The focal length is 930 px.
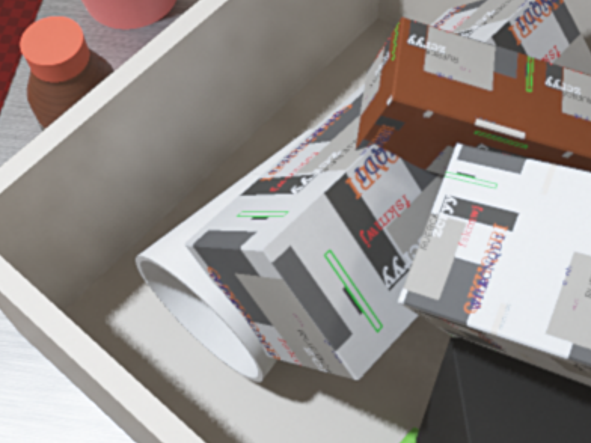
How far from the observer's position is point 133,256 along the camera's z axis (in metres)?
0.52

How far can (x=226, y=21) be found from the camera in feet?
1.51

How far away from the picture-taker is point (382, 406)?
468mm

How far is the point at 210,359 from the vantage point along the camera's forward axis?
1.591 feet

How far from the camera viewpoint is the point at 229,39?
0.47m

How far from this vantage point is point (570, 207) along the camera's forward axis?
0.32 meters

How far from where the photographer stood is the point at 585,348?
30.0 centimetres

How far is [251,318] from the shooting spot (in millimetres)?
409
